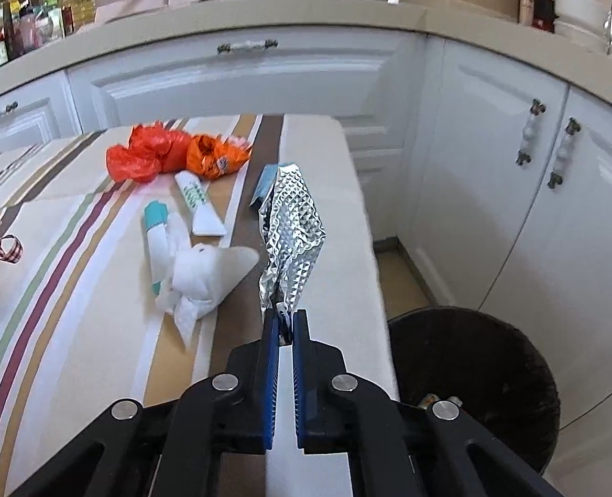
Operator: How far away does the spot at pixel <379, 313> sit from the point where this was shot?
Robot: 17.5 cm
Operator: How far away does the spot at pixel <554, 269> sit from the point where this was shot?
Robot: 42.2 cm
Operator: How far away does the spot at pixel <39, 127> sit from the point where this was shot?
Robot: 49.4 cm
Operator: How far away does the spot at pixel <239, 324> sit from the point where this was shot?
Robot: 16.8 cm
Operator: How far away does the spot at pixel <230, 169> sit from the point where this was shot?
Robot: 27.9 cm
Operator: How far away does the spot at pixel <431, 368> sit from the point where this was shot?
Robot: 40.5 cm
